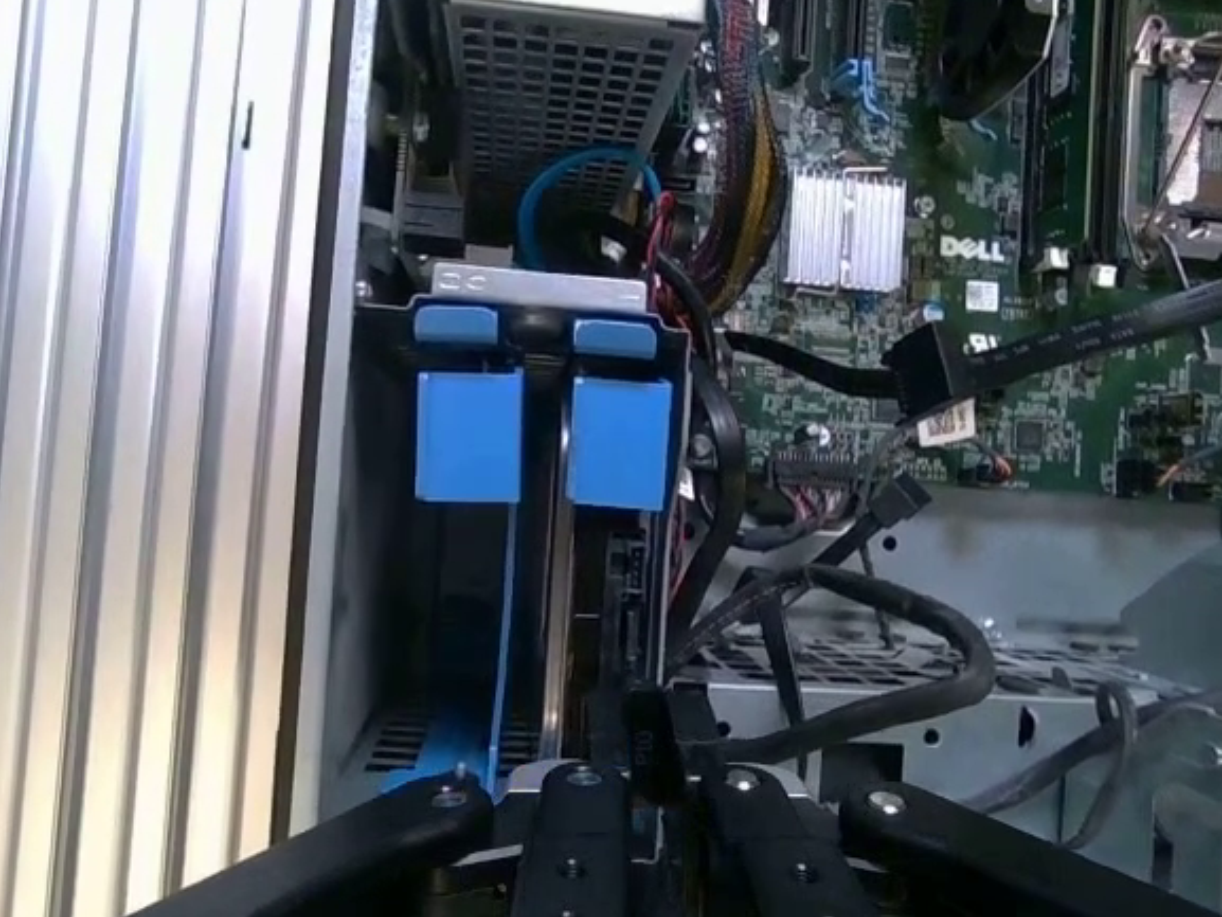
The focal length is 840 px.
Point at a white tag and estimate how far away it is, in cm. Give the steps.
Location: (945, 433)
Endpoints: (917, 434), (974, 417)
Size in the image = √((974 − 917)² + (434 − 417)²) = 59 px
Real size ≈ 2.1 cm
Distance from the camera = focal length × real size / size in the image = 840 × 2.1 / 59 = 29.9 cm
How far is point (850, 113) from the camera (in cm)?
31.6
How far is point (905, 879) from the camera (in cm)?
10.4
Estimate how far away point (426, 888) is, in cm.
10.3
